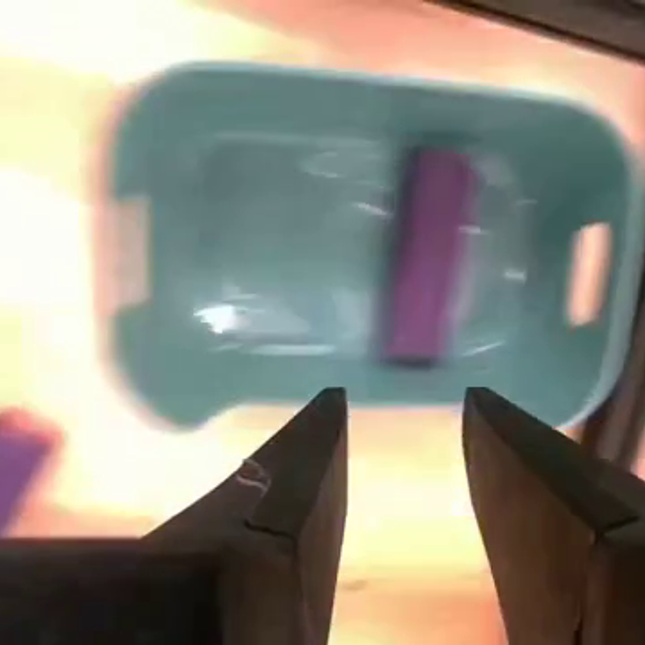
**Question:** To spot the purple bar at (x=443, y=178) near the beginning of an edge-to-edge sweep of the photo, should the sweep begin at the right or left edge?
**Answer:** right

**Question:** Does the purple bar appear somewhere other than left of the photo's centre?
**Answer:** yes

